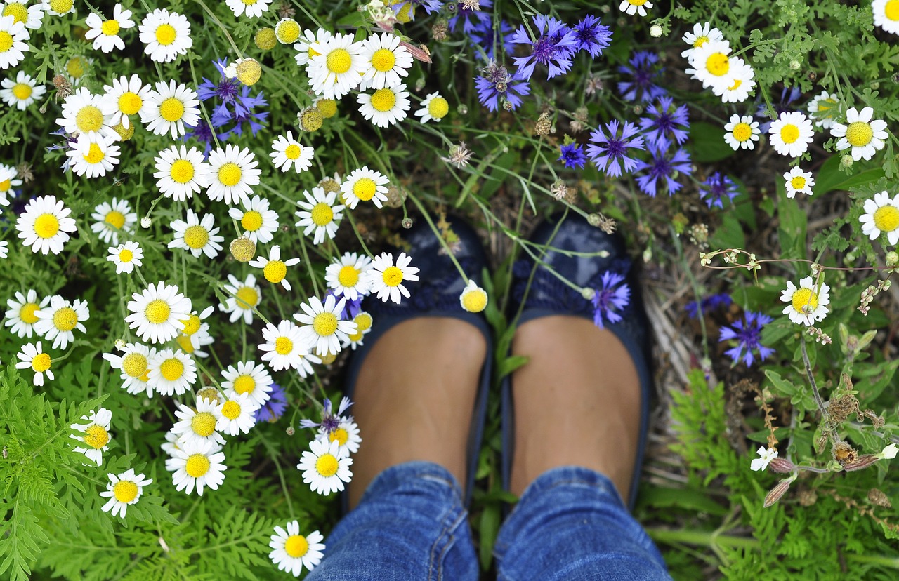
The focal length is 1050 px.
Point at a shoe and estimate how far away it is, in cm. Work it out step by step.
Position in the image: (580, 306)
Edges: (569, 215), (631, 508)
Apparent span = √((631 - 569)² + (508 - 215)²) = 299 px
True span ≈ 22.4 cm
Depth = focal length × true span / apparent span = 1050 × 22.4 / 299 = 78.7 cm
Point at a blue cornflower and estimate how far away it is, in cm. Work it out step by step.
Position in the image: (546, 47)
Edges: (517, 66), (572, 29)
Apparent span = √((572 - 517)² + (66 - 29)²) = 66 px
True span ≈ 3.6 cm
Depth = focal length × true span / apparent span = 1050 × 3.6 / 66 = 57.3 cm
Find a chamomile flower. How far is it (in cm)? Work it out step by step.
Position in the image: (336, 66)
Edges: (321, 95), (352, 34)
Apparent span = √((352 - 321)² + (95 - 34)²) = 68 px
True span ≈ 3.7 cm
Depth = focal length × true span / apparent span = 1050 × 3.7 / 68 = 57.1 cm
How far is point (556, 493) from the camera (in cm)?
73.5
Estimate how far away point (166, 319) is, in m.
0.575
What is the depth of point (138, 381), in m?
0.584
